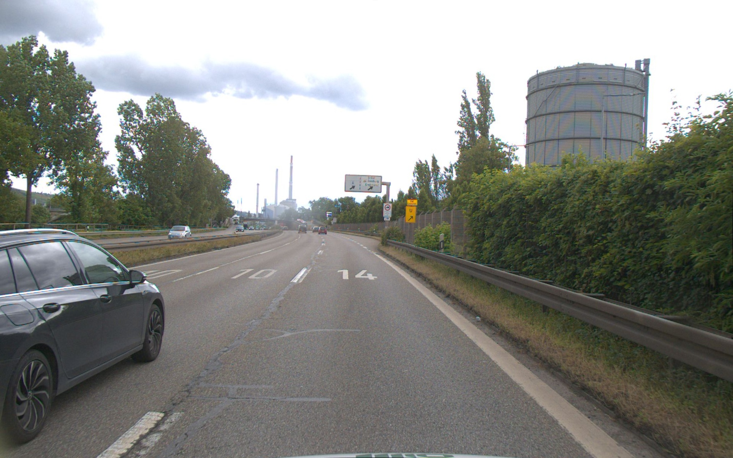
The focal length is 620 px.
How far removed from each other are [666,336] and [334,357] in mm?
3633

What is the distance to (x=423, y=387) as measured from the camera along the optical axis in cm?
604

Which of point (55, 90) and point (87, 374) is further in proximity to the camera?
point (55, 90)

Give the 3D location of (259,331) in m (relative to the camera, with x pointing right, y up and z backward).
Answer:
(-1.66, -1.48, -8.98)

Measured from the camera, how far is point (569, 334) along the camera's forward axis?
763 centimetres

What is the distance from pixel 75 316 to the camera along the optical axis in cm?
489

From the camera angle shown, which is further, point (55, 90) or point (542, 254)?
point (55, 90)

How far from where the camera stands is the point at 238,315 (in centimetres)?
1072

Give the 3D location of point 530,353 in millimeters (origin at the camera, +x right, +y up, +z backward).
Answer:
(1916, -1477, -7454)

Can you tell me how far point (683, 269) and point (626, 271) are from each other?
1.78 metres

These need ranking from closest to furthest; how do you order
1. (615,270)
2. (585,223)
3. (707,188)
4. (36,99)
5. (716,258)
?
(716,258) → (707,188) → (615,270) → (585,223) → (36,99)

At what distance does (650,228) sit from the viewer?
7614 millimetres

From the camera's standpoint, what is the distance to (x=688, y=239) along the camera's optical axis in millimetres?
6617

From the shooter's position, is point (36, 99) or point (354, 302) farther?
point (36, 99)

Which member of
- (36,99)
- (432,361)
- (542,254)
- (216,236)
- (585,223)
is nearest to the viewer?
(432,361)

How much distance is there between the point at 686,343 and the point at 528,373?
1.80m

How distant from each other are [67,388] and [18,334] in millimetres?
862

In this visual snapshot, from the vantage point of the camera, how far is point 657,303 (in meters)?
7.09

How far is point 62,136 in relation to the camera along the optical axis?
59.4 meters

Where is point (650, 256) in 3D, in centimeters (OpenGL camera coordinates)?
(343, -37, -761)

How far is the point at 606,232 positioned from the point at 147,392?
6398 mm

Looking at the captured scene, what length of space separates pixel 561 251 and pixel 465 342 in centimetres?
323

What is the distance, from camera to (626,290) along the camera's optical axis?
330 inches
